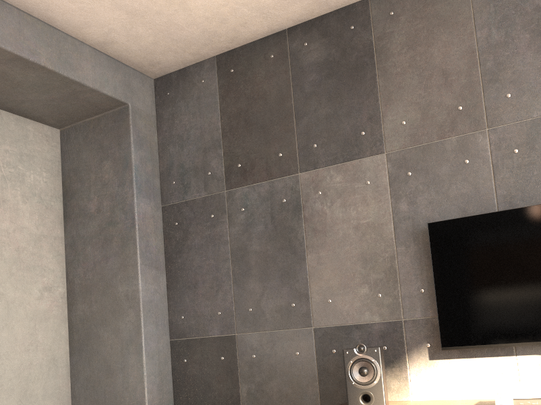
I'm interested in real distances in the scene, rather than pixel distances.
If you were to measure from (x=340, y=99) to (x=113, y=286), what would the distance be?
6.72 ft

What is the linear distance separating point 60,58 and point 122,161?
32.6 inches

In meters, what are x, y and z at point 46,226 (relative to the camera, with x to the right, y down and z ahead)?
(-1.70, 0.18, 4.44)

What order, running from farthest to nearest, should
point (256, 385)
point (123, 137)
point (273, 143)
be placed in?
point (123, 137) > point (273, 143) > point (256, 385)

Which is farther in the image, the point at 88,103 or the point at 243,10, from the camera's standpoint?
the point at 88,103

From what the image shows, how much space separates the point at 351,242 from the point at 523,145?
1096 mm

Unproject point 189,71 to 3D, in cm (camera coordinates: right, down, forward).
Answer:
(-61, -98, 460)

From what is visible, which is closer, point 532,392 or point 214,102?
point 532,392

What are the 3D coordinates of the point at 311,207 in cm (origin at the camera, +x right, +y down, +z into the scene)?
(27, 3, 391)

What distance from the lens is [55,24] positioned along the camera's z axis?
154 inches

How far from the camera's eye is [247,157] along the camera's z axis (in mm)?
4223

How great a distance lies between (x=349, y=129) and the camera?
153 inches

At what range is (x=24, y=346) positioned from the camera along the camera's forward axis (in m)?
4.04

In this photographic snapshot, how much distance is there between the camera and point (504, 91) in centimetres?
346

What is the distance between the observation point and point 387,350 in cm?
351

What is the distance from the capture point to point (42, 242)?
4.38 meters

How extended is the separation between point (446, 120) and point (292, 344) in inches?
64.9

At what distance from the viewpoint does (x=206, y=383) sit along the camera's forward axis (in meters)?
4.08

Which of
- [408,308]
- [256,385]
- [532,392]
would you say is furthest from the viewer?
[256,385]

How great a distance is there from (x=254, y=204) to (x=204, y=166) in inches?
21.0

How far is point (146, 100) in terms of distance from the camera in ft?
15.2

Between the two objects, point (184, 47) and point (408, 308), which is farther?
point (184, 47)

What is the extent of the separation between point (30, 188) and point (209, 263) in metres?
1.46
